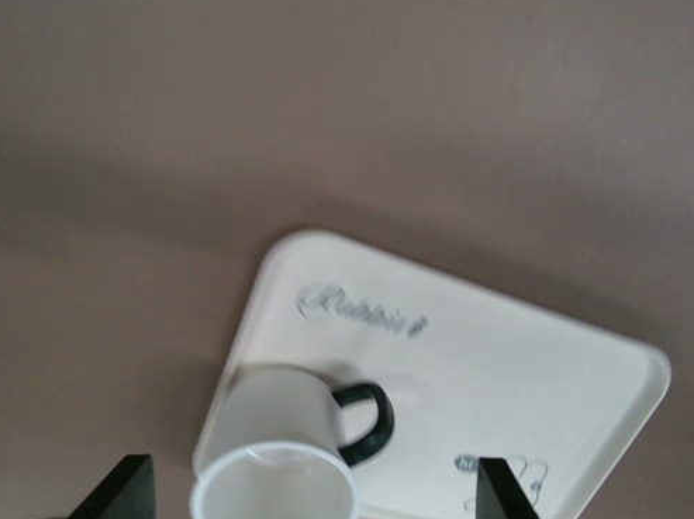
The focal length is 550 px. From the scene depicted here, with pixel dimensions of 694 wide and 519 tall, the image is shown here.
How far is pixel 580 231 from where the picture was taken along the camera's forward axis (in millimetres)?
353

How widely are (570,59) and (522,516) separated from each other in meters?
0.277

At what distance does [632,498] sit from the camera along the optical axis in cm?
44.1

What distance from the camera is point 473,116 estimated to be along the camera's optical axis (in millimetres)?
322

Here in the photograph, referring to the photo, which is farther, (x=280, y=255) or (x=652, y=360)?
(x=652, y=360)

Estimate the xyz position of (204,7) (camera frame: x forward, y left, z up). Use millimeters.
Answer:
(291, 75, 133)

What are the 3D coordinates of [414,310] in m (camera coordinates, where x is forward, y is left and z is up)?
(0.361, -0.045, -0.034)

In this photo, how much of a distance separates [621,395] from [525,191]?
18.2cm

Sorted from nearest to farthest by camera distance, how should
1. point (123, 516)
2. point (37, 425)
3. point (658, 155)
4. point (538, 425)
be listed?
point (123, 516), point (658, 155), point (37, 425), point (538, 425)

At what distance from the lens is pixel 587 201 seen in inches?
13.62

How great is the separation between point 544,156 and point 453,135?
58mm

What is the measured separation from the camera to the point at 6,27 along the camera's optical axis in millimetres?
287

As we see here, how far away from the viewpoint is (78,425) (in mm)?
375

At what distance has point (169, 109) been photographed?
30.8 cm

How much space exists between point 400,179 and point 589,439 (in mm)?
255

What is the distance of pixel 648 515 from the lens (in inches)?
17.73

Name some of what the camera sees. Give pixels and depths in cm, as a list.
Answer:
- white cup (278,478): 37.7 cm
- beige tray (556,372): 38.7 cm

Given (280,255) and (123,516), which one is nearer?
(123,516)
